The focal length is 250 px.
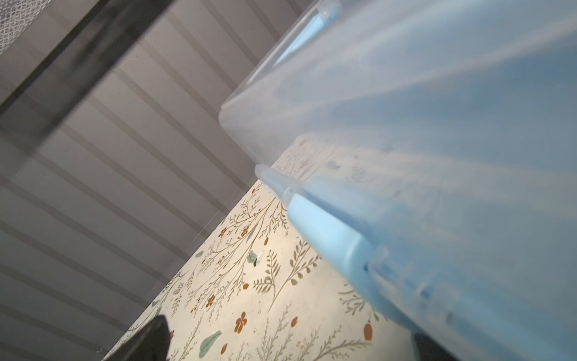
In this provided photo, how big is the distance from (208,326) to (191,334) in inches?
1.32

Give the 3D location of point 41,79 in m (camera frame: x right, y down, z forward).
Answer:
(-0.352, -0.135, 0.368)

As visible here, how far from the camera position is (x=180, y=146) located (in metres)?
0.44

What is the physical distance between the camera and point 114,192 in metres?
0.43

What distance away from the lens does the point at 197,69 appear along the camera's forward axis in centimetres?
42.4

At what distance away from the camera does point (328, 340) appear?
15.5 centimetres

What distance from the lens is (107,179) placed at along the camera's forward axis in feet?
1.38

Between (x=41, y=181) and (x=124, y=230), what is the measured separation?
0.13m

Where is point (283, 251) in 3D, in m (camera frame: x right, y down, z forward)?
(-0.004, 0.066, 0.249)

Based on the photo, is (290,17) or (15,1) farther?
(290,17)

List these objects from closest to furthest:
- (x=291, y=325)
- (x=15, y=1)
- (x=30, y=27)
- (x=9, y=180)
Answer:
(x=291, y=325)
(x=15, y=1)
(x=30, y=27)
(x=9, y=180)

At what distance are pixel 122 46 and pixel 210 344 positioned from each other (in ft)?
1.33

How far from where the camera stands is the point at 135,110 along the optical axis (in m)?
0.41

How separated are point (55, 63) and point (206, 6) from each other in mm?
231

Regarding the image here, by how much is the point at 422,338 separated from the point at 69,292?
57.2 cm

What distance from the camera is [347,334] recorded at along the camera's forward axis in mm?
147

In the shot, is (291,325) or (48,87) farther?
(48,87)

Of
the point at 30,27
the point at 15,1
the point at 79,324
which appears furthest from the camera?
the point at 79,324

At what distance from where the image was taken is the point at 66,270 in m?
0.43

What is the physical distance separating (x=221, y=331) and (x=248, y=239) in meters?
0.11

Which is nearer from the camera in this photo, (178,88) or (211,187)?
(178,88)

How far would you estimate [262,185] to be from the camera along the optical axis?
0.41 meters

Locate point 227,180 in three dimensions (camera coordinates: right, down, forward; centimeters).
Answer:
(-11.5, 0.0, 48.3)
